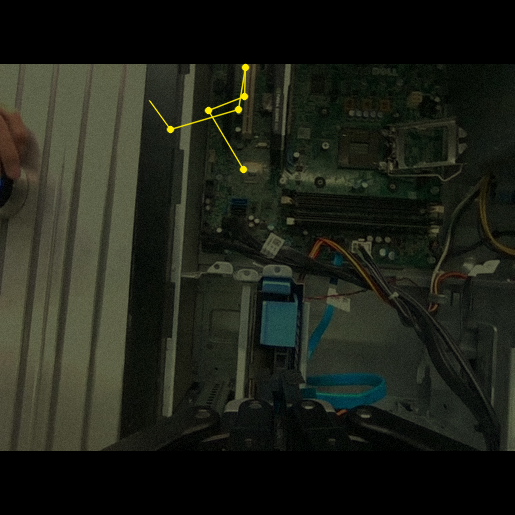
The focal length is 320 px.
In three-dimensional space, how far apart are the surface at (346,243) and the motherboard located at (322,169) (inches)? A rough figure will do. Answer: 3 in
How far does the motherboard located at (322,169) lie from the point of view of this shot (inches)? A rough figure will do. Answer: 13 in
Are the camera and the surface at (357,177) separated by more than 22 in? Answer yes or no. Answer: no
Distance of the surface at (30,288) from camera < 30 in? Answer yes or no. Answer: yes
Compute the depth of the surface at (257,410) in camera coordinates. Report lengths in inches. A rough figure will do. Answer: 4 in
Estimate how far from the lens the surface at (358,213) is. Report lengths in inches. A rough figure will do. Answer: 13 in
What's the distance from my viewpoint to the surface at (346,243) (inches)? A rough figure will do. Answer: 13 in
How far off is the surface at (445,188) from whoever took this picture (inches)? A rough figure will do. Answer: 13 in
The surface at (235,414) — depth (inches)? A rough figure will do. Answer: 4 in
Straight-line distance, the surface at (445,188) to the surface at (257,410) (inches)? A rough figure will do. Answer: 13 in
